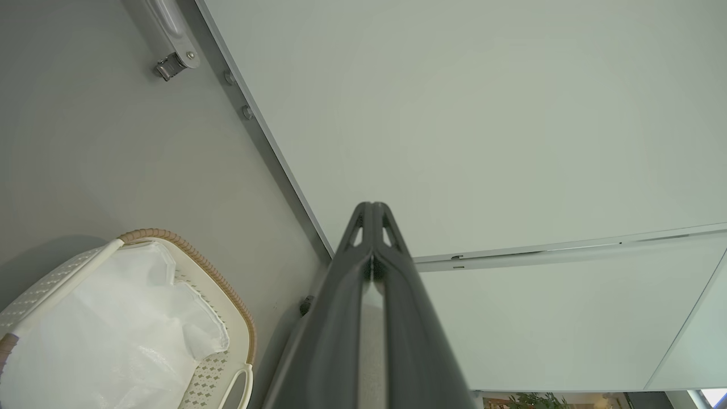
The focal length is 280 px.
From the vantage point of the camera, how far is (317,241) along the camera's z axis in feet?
3.31

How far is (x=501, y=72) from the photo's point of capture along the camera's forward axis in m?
0.54

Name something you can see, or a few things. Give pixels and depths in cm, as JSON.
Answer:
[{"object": "basket", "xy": [193, 267], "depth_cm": 39.7}]

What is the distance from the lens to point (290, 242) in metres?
0.85

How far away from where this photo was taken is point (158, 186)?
49.6cm

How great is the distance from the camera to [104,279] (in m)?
0.34

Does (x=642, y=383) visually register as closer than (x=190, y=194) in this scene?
No

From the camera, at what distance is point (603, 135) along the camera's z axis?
58.1 cm

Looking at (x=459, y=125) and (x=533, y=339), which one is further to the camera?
(x=533, y=339)

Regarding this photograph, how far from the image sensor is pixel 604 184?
64.8 centimetres

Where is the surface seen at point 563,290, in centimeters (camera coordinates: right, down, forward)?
(65.0, 31.0, 88.8)

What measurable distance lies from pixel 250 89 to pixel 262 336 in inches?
23.70

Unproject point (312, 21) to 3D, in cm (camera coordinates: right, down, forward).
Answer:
(-10.4, -34.7, 54.6)

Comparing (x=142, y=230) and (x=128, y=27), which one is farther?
(x=128, y=27)

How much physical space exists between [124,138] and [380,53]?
491 millimetres

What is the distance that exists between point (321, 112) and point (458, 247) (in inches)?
22.06

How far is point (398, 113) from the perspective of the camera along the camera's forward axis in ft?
2.06

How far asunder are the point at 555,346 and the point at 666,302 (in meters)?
0.40
